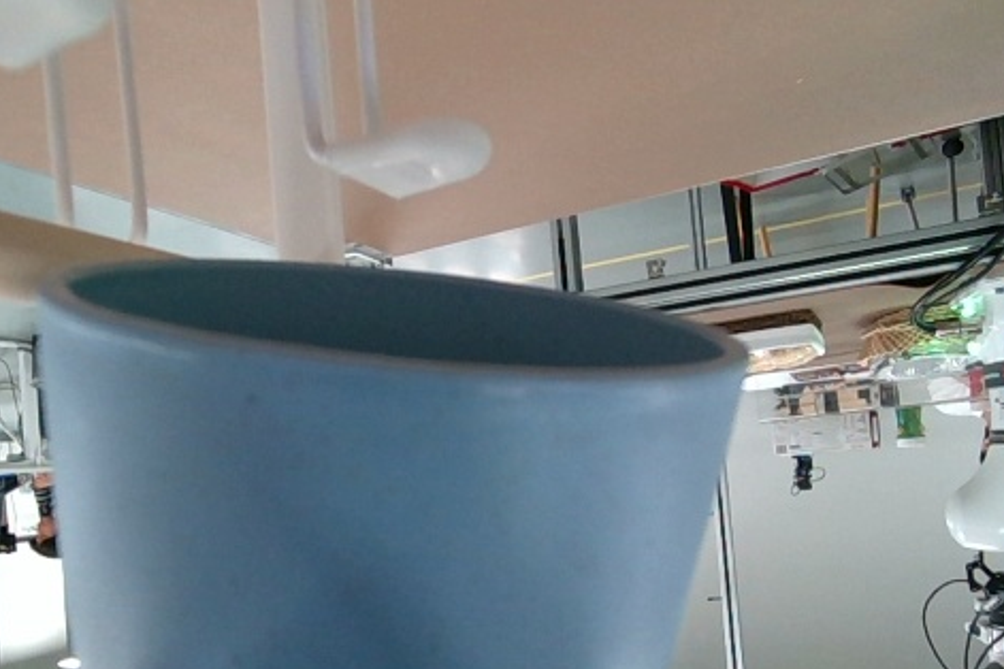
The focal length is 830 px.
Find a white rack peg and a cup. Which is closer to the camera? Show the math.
White rack peg: pixel (295, 120), depth ≈ 16.3 cm
Cup: pixel (380, 657), depth ≈ 7.5 cm
Compare the depths: 7.5 < 16.3
Answer: cup
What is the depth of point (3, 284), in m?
0.125
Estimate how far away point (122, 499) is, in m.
0.075
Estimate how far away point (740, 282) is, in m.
1.202
